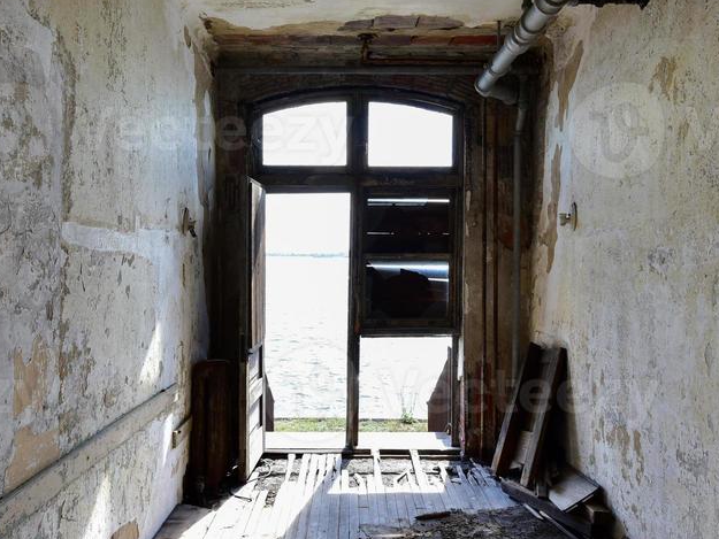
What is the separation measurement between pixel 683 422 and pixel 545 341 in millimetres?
2407

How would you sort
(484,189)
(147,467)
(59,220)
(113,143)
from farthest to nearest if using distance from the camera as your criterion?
(484,189), (147,467), (113,143), (59,220)

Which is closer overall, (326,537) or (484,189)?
(326,537)

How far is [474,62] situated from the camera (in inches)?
227

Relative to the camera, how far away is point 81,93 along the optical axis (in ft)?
9.27

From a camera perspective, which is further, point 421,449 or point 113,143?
point 421,449

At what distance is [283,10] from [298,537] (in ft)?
10.7

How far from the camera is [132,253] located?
3682 mm

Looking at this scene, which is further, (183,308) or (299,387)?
(299,387)

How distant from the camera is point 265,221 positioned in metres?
6.05

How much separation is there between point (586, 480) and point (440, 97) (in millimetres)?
3104

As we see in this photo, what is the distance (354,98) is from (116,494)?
362 centimetres

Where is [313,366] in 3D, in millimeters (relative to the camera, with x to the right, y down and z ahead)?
(-830, 1715, 14349)

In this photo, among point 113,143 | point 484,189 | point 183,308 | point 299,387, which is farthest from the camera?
point 299,387

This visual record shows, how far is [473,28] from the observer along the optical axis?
17.0 ft

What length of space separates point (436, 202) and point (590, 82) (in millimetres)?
2117

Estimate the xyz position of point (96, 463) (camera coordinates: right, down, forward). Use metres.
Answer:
(-1.06, 0.76, 3.19)

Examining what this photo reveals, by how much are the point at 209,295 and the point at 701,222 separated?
3.87 metres

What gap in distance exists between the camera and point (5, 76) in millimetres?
2180

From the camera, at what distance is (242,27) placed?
5149 mm

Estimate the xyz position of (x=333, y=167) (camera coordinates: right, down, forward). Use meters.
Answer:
(-0.21, -0.89, 6.17)

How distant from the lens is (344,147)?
6.14 m

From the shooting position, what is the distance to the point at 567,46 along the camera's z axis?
4769 millimetres
